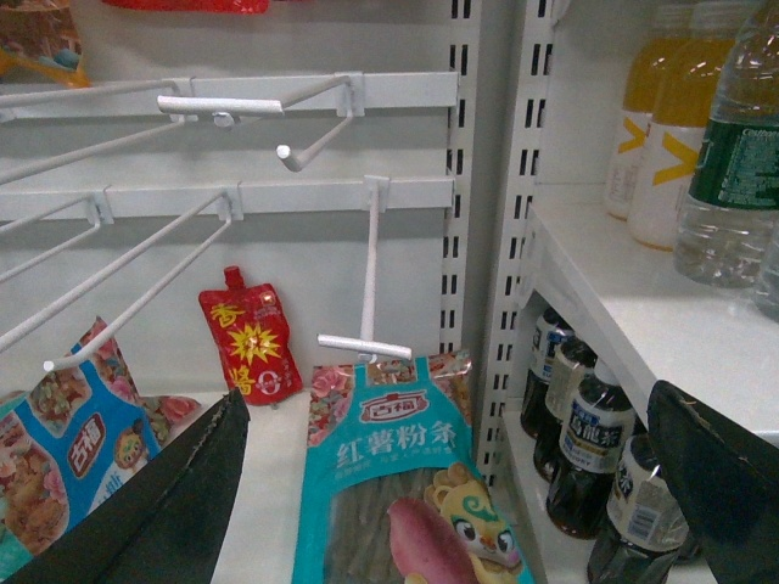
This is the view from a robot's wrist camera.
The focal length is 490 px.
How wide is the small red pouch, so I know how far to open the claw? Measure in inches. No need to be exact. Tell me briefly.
Something like 4 in.
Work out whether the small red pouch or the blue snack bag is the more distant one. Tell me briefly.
The farther one is the small red pouch.
